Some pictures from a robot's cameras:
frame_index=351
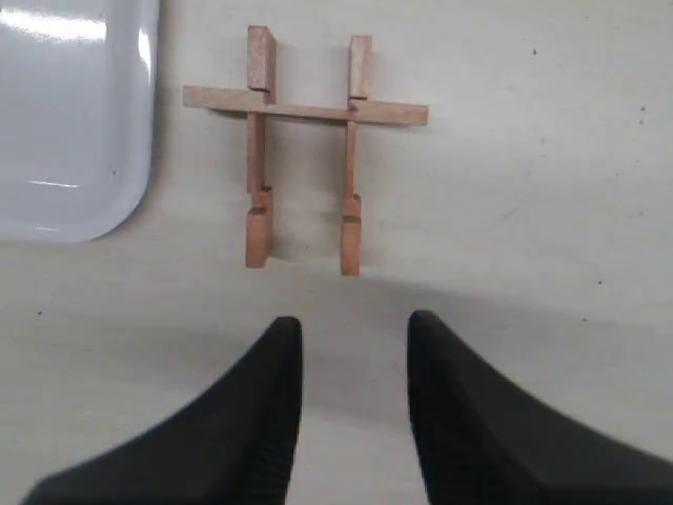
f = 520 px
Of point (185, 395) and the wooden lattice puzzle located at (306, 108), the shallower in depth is the wooden lattice puzzle located at (306, 108).
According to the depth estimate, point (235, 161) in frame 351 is 0.18 m from the camera.
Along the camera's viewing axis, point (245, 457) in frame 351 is 0.06 m out.
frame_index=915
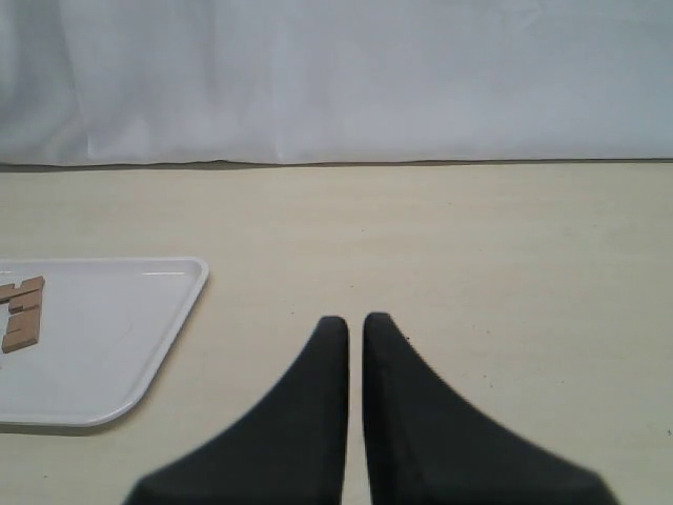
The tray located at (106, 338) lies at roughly 0.42 m from the camera.
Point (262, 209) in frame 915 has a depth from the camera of 0.59 m.
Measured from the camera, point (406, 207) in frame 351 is 0.19 m away.
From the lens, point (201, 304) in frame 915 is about 0.45 m away.
